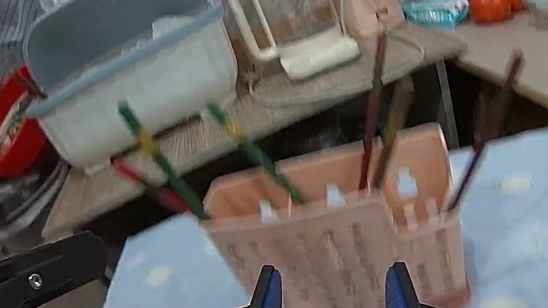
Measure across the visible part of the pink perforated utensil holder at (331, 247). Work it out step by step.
Actual size: about 17.5 cm
Opposite edges: (231, 269), (456, 212)
Size in pixels = sqrt((456 - 231)^2 + (269 - 212)^2) = 232 px
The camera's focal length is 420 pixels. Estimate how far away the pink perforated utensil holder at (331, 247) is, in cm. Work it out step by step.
Distance from the camera = focal length * actual size / size in pixels = 420 * 17.5 / 232 = 31.7 cm
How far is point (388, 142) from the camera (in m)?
0.248
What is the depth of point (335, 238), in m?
0.284
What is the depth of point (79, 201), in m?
0.628
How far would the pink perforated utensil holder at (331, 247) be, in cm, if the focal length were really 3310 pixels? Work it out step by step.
Distance from the camera = focal length * actual size / size in pixels = 3310 * 17.5 / 232 = 249.7 cm
